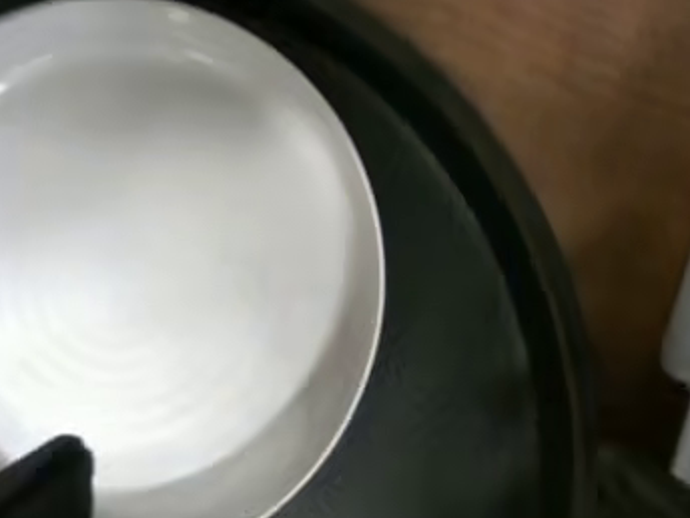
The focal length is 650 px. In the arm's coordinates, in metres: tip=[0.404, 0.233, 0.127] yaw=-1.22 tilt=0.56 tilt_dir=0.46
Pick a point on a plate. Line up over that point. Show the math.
Plate: pixel (101, 255)
Spot straight below the gripper: (359, 386)
Offset right in the image ≈ -0.093 m
Offset up in the image ≈ 0.043 m
Image right, in the arm's axes = (cos(yaw), sin(yaw)) = (cos(-1.22), sin(-1.22)) = (0.344, -0.939)
Image up, in the arm's axes = (-sin(yaw), cos(yaw)) = (0.939, 0.344)
Move = offset right × image right + offset up × image up = -0.093 × (0.344, -0.939) + 0.043 × (0.939, 0.344) = (0.008, 0.102) m
Target = tip + move = (0.404, 0.233) + (0.008, 0.102) = (0.412, 0.335) m
Length of the move = √(0.008² + 0.102²) = 0.102 m
Lined up before moving (within 0.02 m)? 0.102 ≥ 0.02, so no
